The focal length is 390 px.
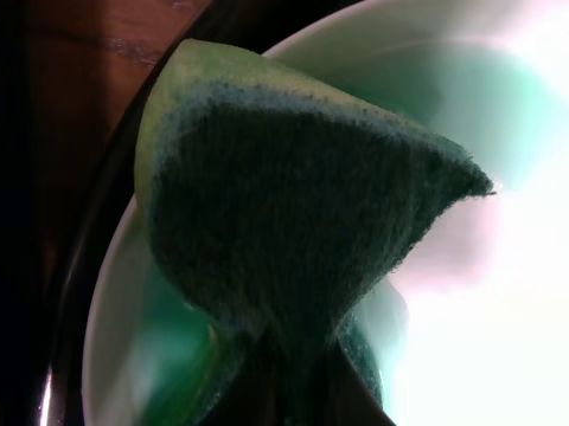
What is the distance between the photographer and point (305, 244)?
0.271ft

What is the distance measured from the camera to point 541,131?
0.325ft

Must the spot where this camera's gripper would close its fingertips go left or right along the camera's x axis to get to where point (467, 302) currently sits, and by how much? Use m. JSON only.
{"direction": "right", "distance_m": 0.050}

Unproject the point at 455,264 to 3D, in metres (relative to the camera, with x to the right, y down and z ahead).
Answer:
(0.048, 0.014, 0.106)

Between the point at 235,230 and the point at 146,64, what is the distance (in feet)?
0.145

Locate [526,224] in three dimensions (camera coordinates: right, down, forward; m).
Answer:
(0.068, 0.003, 0.106)

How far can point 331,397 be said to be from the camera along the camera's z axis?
0.202 feet

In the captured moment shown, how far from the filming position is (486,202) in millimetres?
103

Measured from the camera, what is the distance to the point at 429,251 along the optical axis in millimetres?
104

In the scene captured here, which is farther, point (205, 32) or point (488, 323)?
point (488, 323)

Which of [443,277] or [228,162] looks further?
[443,277]

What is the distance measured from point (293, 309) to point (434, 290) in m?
0.048

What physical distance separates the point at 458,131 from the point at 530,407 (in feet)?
0.296

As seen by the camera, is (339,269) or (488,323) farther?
(488,323)

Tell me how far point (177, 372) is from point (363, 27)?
0.307 feet

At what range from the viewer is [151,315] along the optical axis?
9.5cm

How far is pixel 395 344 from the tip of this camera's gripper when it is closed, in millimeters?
33

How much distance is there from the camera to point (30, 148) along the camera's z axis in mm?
90

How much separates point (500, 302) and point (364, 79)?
75mm

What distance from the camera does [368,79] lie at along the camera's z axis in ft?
0.296

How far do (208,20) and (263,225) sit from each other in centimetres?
5.0

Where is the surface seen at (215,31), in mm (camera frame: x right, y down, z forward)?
(-16, -42, 90)

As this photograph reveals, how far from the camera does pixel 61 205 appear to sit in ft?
0.309

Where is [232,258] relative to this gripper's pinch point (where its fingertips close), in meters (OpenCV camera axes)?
(-0.014, -0.024, -0.010)
